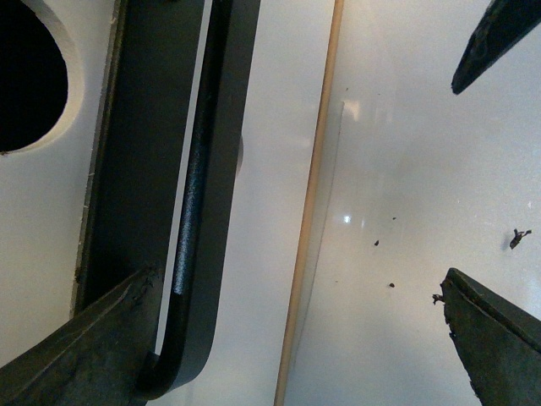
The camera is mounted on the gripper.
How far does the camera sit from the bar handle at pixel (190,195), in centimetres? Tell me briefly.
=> 8.1 centimeters from the camera.
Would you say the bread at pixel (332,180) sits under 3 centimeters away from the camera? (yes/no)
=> I don't see any bread in this image.
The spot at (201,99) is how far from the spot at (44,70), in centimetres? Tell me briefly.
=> Close to 4.4 centimeters.
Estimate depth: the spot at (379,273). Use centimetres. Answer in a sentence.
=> I'd say 22.1 centimeters.
